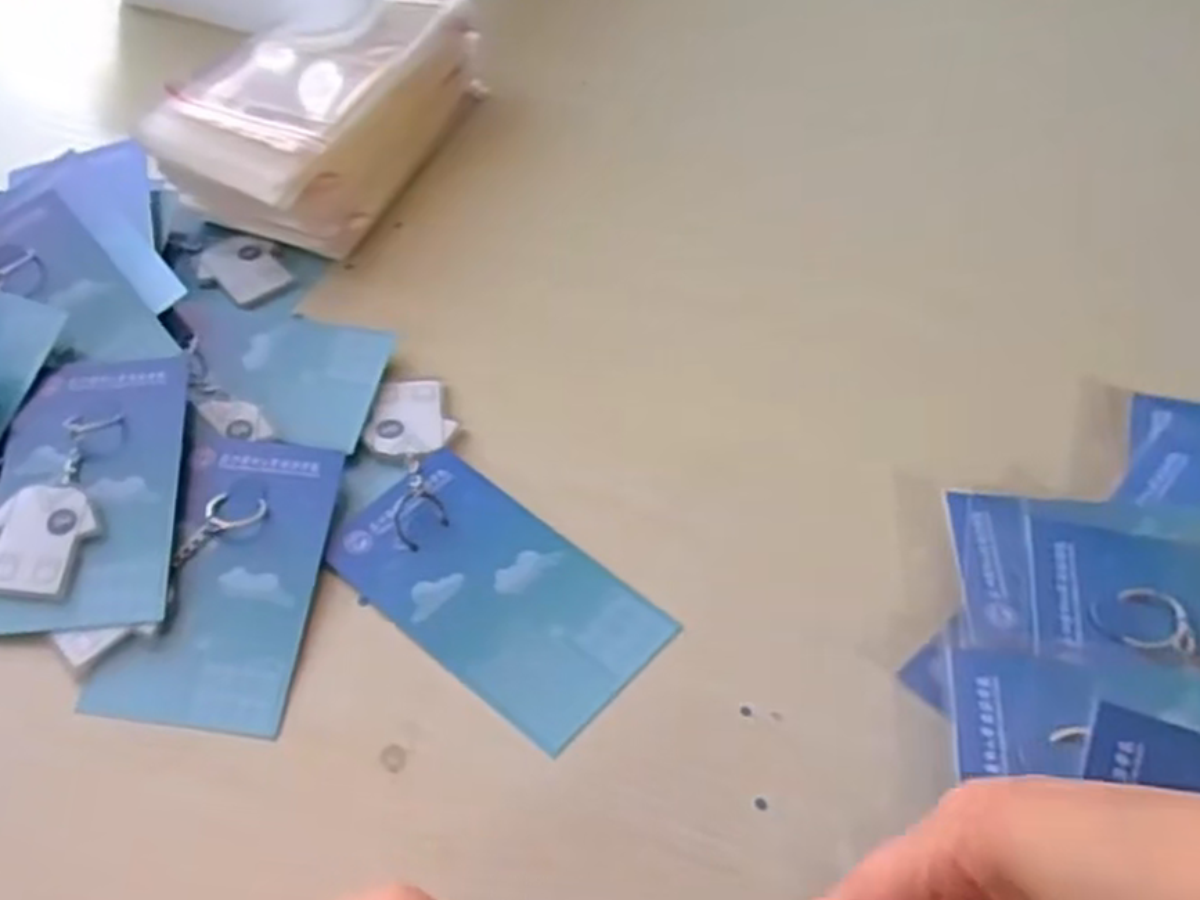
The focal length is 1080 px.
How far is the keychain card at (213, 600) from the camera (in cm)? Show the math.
Edge pixels: (248, 440), (175, 726)
True size ≈ 12.3 cm
Size in pixels = √((248 − 175)² + (726 − 440)²) = 295 px
Distance = focal length × true size ÷ size in pixels = 1080 × 12.3 ÷ 295 = 45.0 cm
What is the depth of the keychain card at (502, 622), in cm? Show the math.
Edge pixels: (382, 470), (633, 679)
True size ≈ 13.5 cm
Size in pixels = √((633 − 382)² + (679 − 470)²) = 327 px
Distance = focal length × true size ÷ size in pixels = 1080 × 13.5 ÷ 327 = 44.6 cm
